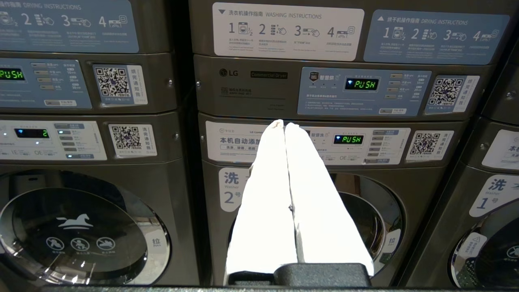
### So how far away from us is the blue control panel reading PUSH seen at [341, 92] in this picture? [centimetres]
57.1 cm

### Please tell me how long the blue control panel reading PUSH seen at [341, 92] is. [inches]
11.0 in

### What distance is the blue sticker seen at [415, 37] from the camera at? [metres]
0.522 m

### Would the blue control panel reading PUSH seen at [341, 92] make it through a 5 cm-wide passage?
No

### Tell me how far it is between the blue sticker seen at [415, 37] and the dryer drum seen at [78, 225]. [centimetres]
98.2 cm

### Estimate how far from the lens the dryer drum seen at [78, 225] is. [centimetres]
77.0 cm

